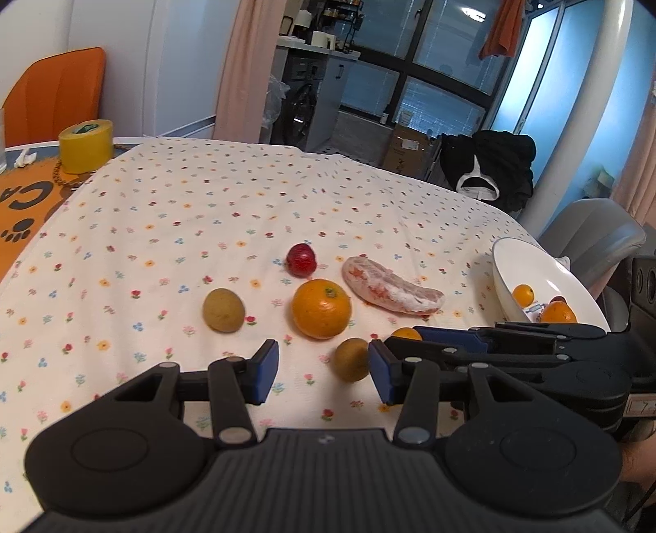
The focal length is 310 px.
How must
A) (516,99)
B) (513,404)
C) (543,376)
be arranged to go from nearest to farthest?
(513,404) → (543,376) → (516,99)

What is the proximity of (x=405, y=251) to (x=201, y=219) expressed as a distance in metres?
0.20

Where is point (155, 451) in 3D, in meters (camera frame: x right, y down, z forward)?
(-0.035, 0.037, 0.049)

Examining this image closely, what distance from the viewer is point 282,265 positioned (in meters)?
0.24

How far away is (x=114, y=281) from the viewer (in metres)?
0.18

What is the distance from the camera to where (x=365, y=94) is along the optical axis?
2392 mm

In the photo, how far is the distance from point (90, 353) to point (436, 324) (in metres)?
0.25

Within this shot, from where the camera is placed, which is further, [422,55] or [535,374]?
[422,55]

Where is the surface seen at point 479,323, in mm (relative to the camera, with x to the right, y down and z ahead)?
(141, 45, 252)

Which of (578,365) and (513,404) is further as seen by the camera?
(578,365)

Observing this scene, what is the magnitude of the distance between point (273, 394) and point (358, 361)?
0.05m

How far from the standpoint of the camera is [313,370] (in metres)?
0.18

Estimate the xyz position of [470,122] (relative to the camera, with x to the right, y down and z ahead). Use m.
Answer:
(1.291, -1.349, 2.242)

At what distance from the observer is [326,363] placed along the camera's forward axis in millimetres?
187

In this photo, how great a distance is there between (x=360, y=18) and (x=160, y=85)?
2.19 metres

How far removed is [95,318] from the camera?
0.509 feet

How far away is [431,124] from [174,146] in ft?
8.54

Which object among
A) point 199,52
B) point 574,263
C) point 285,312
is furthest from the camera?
point 574,263

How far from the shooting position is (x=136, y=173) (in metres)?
0.29

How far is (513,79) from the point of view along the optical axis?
64.89 inches

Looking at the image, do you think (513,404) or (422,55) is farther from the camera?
(422,55)

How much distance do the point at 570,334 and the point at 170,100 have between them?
995 millimetres

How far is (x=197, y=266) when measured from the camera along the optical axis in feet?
0.71
